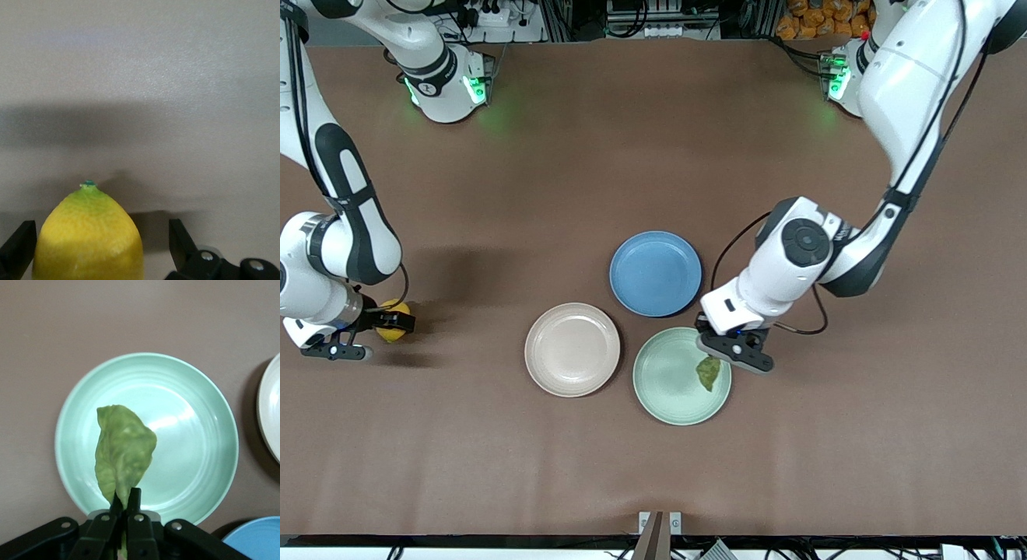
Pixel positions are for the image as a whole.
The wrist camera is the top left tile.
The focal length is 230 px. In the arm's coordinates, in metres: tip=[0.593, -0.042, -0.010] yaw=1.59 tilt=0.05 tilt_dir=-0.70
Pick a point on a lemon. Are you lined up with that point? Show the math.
Lemon: pixel (88, 239)
Where the gripper would land: (103, 223)
Gap right in the picture ≈ -0.002 m
Gap up in the picture ≈ 0.021 m (as if seen from straight overhead; perspective puts the point's pixel below the landing spot)
Picture right, in the arm's axes = (cos(yaw), sin(yaw)) = (cos(1.59), sin(1.59)) = (-0.019, 1.000)
Picture up, in the arm's axes = (-sin(yaw), cos(yaw)) = (-1.000, -0.019)
Move = gap right · picture right + gap up · picture up = -0.002 · (-0.019, 1.000) + 0.021 · (-1.000, -0.019) = (-0.021, -0.002) m
Goal = tip + move = (0.593, -0.042) + (-0.021, -0.002) = (0.572, -0.044) m
Distance to move = √((-0.021)² + (-0.002)²) = 0.021 m
Lined up (within 0.02 m)? 0.021 ≥ 0.02, so no
